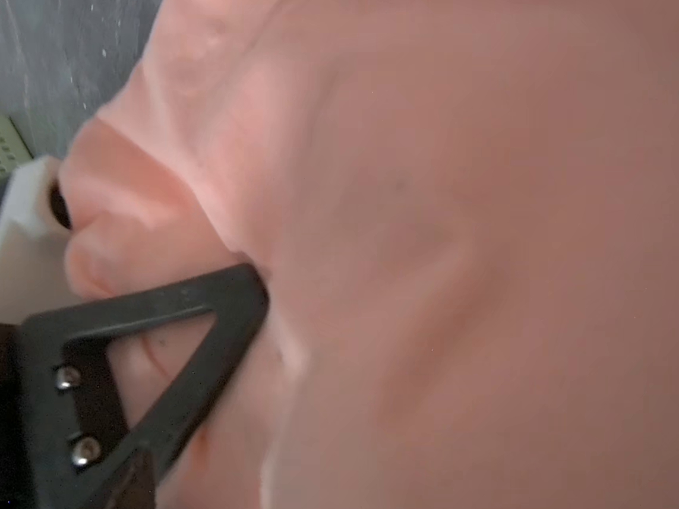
Q1. Is pixel 150,155 farther from the camera than pixel 126,507? Reply YES or NO.
A1. YES

Q2. From where this photo was taken, how far away is pixel 87,198?
A2. 14.0 centimeters

Q3. checking depth order, pixel 214,424 or pixel 133,192 nearer the camera?
A3. Pixel 214,424

Q4. Work out whether pixel 78,244 or pixel 27,487 is the more distant one.
A4. Pixel 78,244

Q5. How far is pixel 78,244 from pixel 133,192?
A5. 2.9 centimeters

